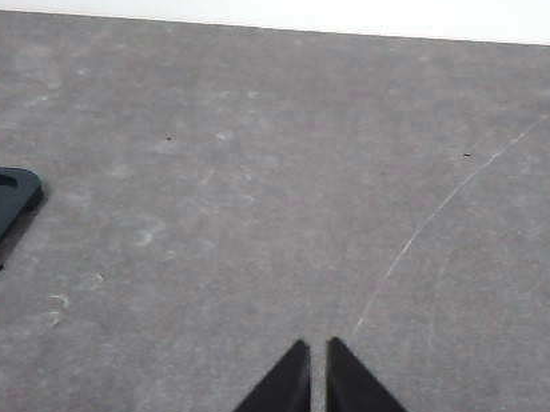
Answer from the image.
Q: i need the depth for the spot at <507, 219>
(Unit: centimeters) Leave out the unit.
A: 37.9
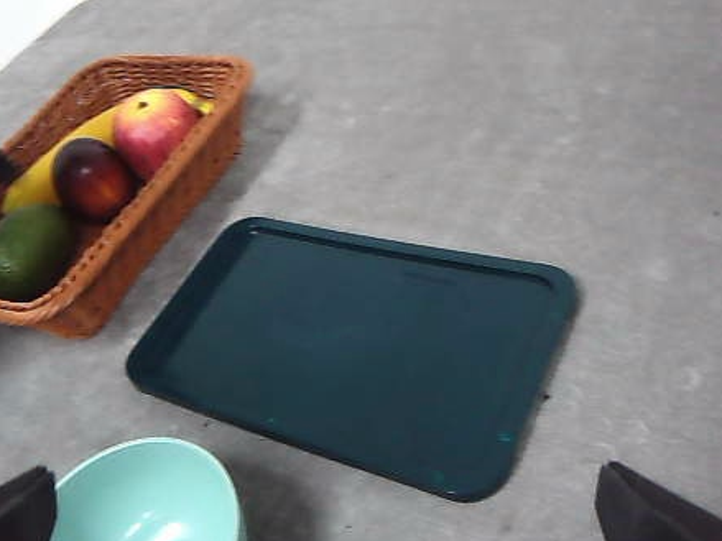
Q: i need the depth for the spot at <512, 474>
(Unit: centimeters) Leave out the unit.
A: 38.0
